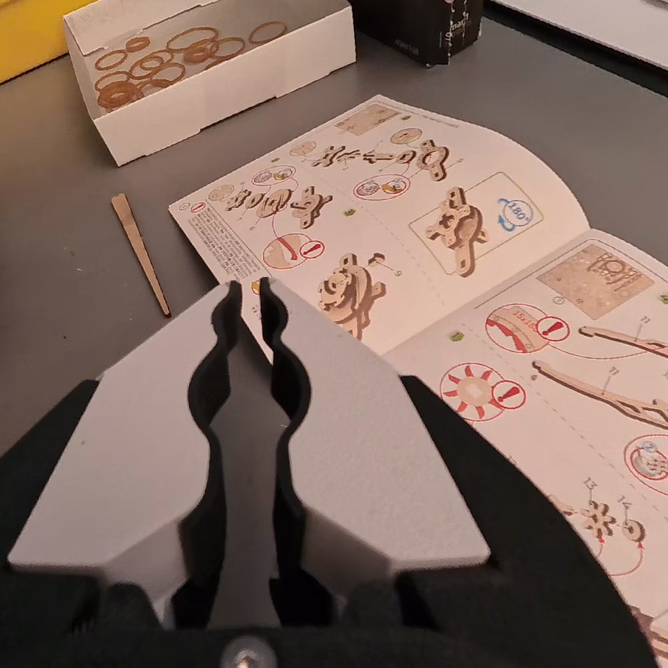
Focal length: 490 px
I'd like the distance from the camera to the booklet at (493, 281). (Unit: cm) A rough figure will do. about 21 cm
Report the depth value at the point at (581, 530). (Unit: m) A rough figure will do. about 0.16 m
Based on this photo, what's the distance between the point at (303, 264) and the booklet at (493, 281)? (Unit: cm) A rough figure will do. about 8 cm
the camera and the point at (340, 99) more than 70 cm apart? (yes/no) no
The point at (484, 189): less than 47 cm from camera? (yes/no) yes
